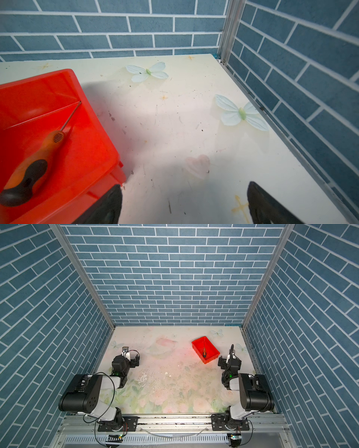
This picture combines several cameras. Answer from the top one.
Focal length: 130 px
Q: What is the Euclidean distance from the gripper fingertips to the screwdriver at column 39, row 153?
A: About 17.4 centimetres.
